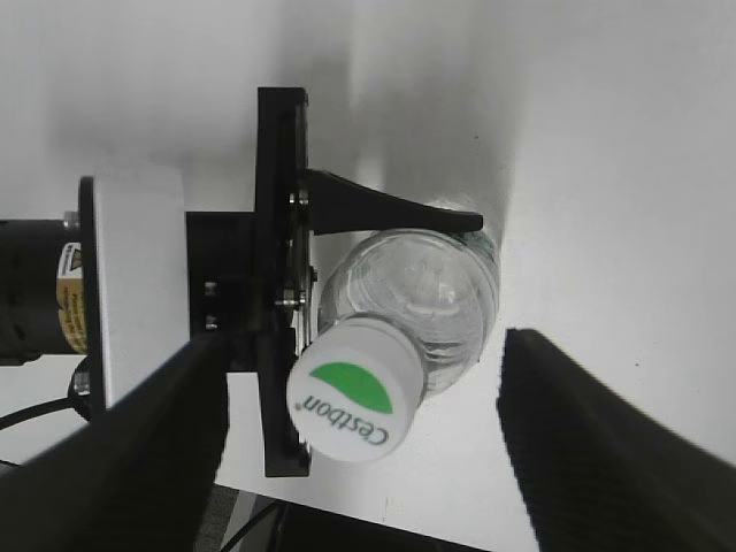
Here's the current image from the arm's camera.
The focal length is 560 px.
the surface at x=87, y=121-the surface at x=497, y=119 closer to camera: the surface at x=497, y=119
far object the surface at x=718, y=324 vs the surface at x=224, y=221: the surface at x=718, y=324
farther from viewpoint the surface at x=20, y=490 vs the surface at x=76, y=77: the surface at x=76, y=77
